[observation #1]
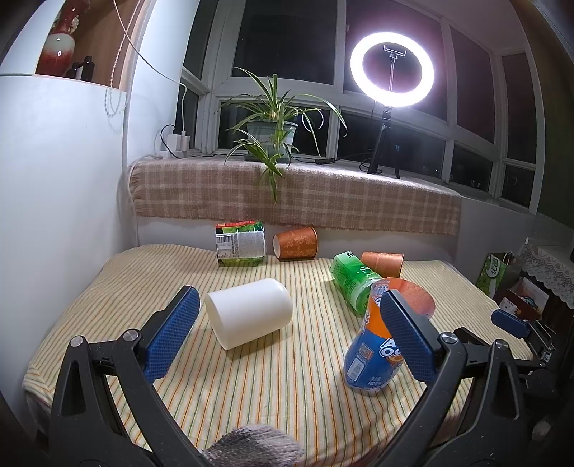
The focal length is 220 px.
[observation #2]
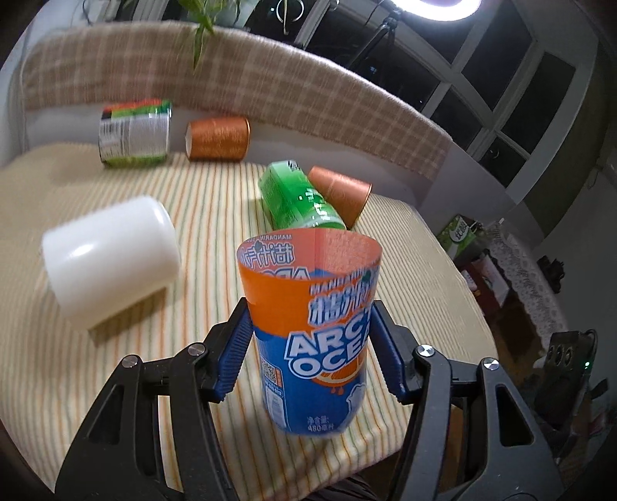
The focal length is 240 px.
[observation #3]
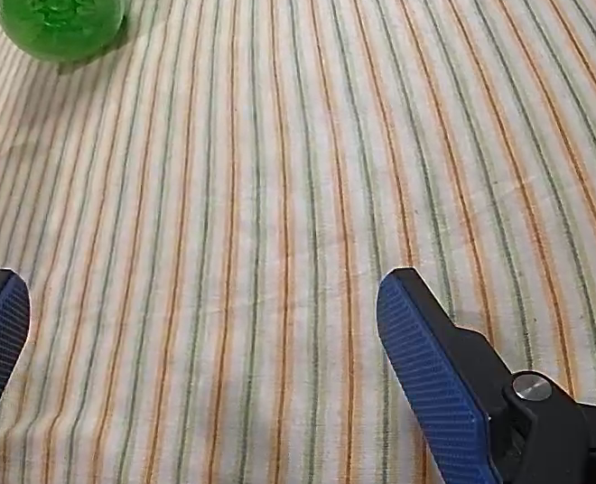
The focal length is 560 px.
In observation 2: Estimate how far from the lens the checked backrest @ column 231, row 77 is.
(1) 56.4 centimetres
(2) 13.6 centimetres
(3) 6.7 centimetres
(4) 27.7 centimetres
(4)
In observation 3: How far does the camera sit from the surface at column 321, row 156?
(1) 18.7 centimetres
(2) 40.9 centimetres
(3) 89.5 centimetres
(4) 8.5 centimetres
(1)
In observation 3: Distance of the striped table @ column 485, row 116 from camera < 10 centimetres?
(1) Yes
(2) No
(2)
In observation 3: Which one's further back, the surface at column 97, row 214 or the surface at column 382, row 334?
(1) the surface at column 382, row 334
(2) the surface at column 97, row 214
(2)
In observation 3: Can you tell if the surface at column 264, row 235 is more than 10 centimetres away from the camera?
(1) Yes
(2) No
(1)
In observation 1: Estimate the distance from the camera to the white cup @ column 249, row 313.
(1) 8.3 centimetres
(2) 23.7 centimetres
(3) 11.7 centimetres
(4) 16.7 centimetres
(2)
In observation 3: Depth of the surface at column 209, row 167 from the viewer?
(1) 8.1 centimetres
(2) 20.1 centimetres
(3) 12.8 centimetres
(2)
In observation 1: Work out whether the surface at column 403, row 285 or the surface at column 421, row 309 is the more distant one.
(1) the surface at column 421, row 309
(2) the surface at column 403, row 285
(2)
